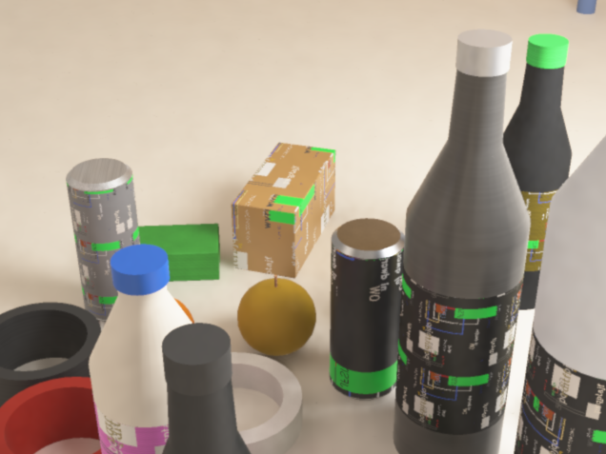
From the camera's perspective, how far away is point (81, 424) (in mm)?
692

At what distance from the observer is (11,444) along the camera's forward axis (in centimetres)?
65.4

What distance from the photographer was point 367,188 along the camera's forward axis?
1024 mm

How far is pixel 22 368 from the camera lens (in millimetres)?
767

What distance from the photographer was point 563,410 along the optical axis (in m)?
0.538

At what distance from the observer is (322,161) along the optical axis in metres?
0.927

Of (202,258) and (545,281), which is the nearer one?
(545,281)

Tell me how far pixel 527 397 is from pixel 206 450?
0.732ft

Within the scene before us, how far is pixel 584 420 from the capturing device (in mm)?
532

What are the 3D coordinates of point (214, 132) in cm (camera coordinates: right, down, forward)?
(-10.5, -11.2, 114.7)

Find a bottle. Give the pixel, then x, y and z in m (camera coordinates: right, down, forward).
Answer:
[462,279], at (0.096, 0.031, 0.582)

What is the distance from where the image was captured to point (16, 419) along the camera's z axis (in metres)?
0.657

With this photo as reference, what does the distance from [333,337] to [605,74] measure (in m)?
0.746

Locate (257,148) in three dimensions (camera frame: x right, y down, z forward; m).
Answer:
(-0.052, -0.091, 1.111)

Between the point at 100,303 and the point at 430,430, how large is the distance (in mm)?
309

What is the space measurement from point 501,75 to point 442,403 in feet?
0.720

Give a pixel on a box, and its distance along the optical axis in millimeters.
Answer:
(284, 209), 846 millimeters
